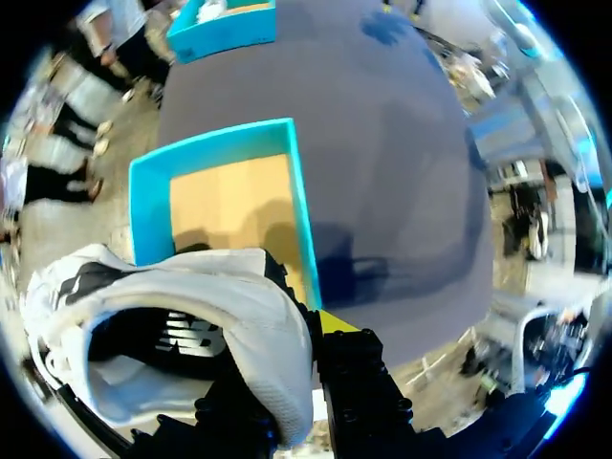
Operator: How far does pixel (285, 156) lie from the point of view of this shot?
Robot: Looking through the camera, pixel (285, 156) is about 40.1 centimeters away.
Operator: How far back from the lens is pixel (309, 101)?
Robot: The camera sees pixel (309, 101) at a depth of 40.9 centimeters.
Operator: Give me the range from the camera to pixel (360, 295).
Robot: In camera coordinates, pixel (360, 295) has a depth of 42.9 centimeters.
Operator: If you stretched a string from pixel (371, 66) straight to pixel (309, 101), how long would it be?
Robot: The direct distance between pixel (371, 66) and pixel (309, 101) works out to 26.1 centimeters.
Operator: Report the depth value at pixel (371, 66).
Robot: The distance between the lens and pixel (371, 66) is 42.1 centimeters.
Operator: Length of the straight line joining pixel (285, 156) and pixel (360, 295)?
Robot: The distance of pixel (285, 156) from pixel (360, 295) is about 34.5 centimeters.
